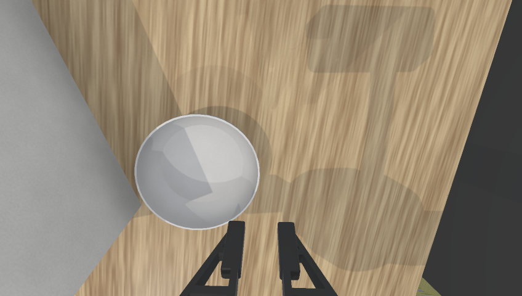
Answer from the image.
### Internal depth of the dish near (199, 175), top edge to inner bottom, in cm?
2.0

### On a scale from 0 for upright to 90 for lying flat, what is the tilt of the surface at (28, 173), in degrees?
0

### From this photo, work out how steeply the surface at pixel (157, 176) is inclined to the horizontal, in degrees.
50

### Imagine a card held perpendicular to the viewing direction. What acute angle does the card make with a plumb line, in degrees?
74

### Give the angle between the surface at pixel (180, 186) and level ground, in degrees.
0

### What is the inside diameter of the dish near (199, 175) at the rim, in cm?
6.9

